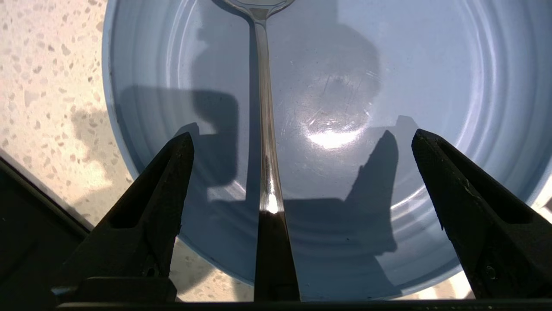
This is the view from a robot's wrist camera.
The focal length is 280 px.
the surface at [153, 102] depth from viewpoint (meters): 0.127
estimated depth of the surface at [315, 35] (meters): 0.134
camera range to the surface at [413, 181] (meters): 0.141
Euclidean distance the surface at [315, 35] to the surface at [271, 49] (meters): 0.023
distance from camera to the surface at [63, 147] (meters): 0.137
distance camera to the surface at [14, 247] (meters): 0.132
